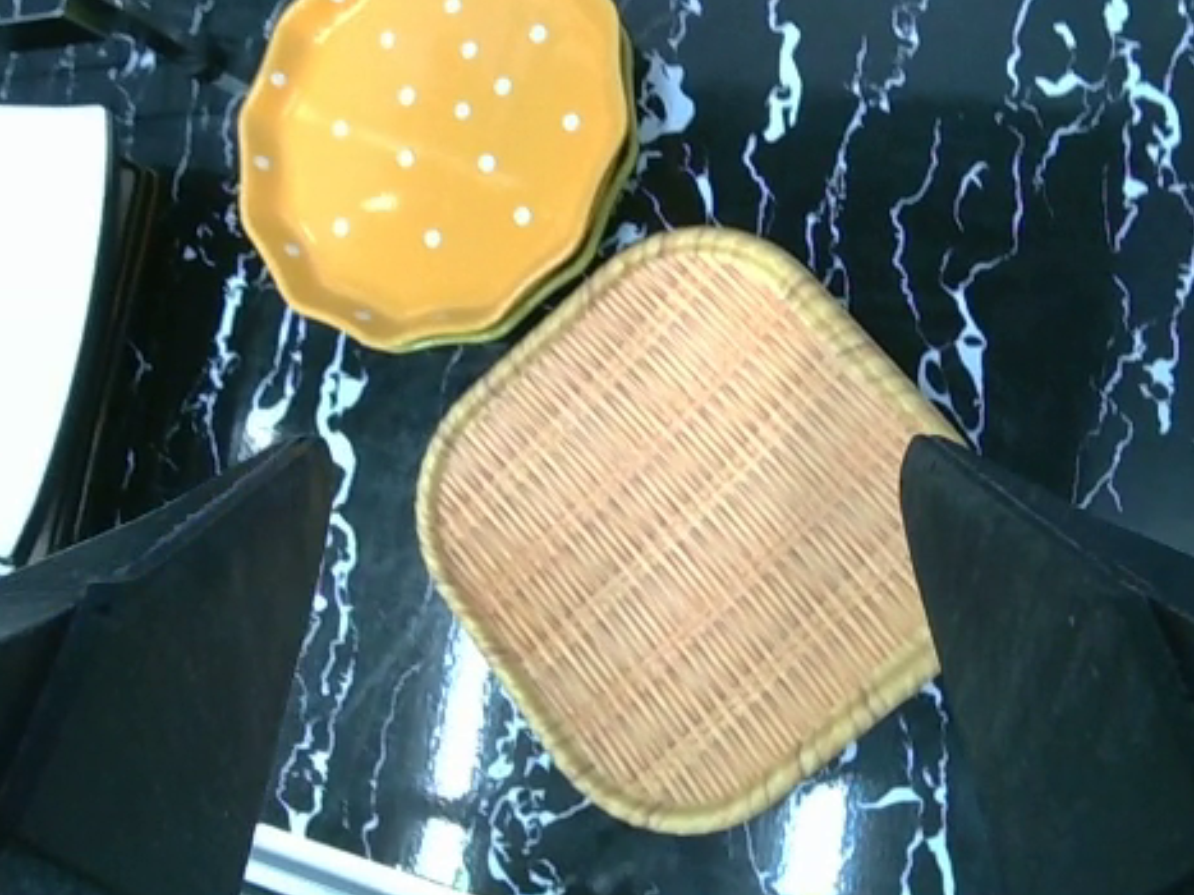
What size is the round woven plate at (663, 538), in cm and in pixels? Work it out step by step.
Actual size ≈ 19.7 cm
Edge pixels: (532, 334), (864, 726)
Size in the image = √((864 − 532)² + (726 − 334)²) = 514 px
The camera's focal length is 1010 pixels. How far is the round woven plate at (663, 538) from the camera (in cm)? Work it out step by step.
Distance = focal length × actual size ÷ size in the image = 1010 × 19.7 ÷ 514 = 38.7 cm
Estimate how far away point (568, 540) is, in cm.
41.0
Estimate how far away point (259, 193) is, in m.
0.47
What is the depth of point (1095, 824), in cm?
9.0
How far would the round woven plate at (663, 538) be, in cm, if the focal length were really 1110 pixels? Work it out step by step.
Distance = focal length × actual size ÷ size in the image = 1110 × 19.7 ÷ 514 = 42.5 cm
